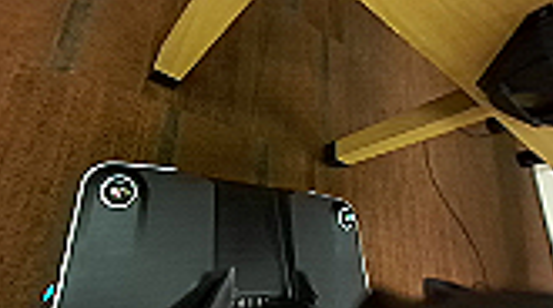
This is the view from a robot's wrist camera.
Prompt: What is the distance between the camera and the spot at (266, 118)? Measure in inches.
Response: 43.3 inches

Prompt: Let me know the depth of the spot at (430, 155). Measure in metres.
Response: 1.756 metres

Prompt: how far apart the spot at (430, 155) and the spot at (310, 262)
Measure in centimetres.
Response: 137.0 centimetres

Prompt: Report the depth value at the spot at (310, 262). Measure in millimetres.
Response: 681 millimetres

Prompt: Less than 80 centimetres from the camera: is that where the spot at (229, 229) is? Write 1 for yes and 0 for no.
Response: 1

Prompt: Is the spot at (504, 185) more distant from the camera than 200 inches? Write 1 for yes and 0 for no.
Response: 0

